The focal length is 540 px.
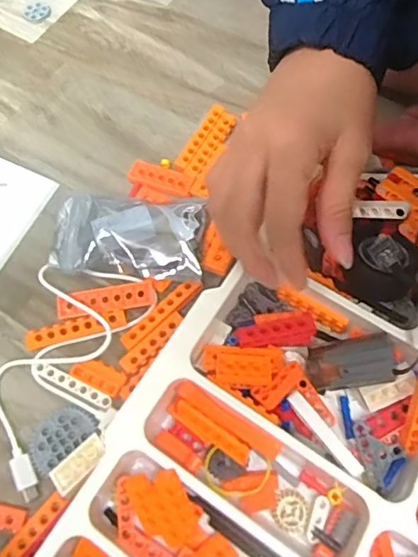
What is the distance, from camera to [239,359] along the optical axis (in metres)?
0.329

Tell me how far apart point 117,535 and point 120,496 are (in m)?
0.018

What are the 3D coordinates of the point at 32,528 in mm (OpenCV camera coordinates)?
(-97, 135, 314)

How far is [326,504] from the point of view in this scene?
12.29 inches

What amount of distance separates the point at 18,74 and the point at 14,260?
17.6cm

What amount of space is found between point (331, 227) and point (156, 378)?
13.0 cm

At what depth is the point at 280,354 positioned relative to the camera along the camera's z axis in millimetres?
335

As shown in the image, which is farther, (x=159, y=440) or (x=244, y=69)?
(x=244, y=69)

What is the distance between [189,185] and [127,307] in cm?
10.1

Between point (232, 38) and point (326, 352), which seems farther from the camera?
point (232, 38)

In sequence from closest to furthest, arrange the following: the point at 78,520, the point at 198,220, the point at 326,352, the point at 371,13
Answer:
the point at 371,13 → the point at 78,520 → the point at 326,352 → the point at 198,220

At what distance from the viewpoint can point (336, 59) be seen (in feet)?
0.883

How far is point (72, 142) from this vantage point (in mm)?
414

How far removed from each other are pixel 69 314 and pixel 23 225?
0.262 feet

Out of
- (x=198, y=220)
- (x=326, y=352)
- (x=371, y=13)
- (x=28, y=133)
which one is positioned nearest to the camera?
(x=371, y=13)

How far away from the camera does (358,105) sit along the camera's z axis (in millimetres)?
270

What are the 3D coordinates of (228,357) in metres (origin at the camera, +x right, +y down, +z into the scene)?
(0.012, 0.046, 0.330)

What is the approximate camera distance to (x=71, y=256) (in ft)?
1.195

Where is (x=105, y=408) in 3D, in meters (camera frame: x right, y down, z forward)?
(-0.062, 0.077, 0.336)

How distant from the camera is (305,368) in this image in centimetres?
32.9

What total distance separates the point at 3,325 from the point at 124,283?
84 mm

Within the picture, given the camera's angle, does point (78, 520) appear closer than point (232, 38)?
Yes

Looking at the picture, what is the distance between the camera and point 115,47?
45.0 centimetres
